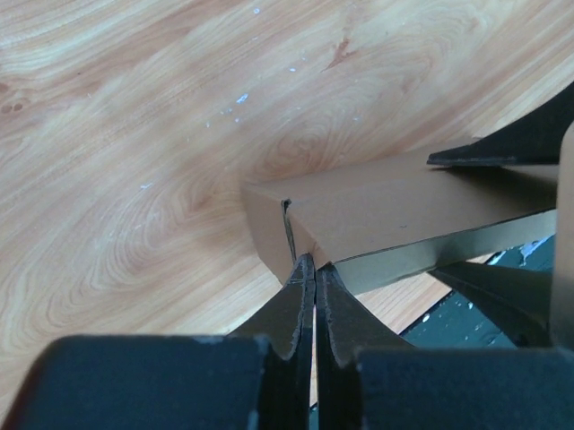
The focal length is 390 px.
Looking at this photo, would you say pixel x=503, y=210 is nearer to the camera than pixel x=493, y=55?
Yes
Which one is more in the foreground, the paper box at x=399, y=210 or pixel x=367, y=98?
paper box at x=399, y=210
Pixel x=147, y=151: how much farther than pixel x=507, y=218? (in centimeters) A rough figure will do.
9
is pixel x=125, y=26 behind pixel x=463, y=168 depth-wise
Yes
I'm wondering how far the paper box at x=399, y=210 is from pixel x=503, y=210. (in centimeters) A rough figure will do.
4
